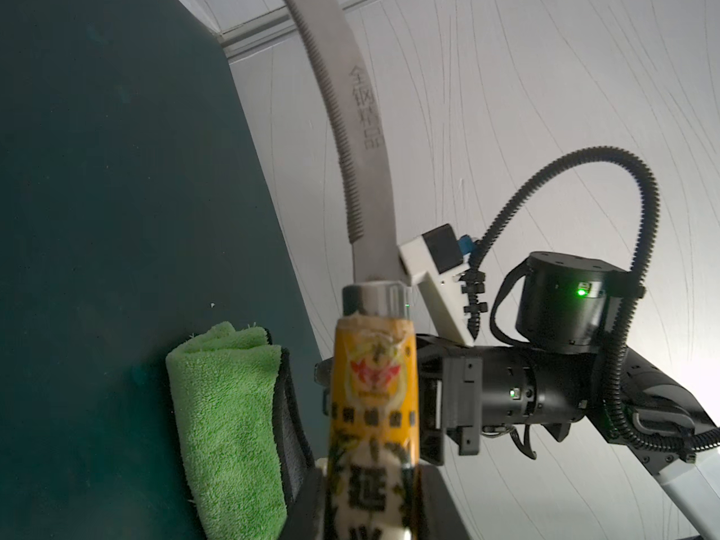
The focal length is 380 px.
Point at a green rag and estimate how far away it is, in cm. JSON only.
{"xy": [222, 366], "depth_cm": 25.6}
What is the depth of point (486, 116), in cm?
61.7
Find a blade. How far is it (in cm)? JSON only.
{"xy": [354, 117], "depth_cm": 7.7}
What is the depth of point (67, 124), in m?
0.242
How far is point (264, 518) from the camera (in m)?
0.253
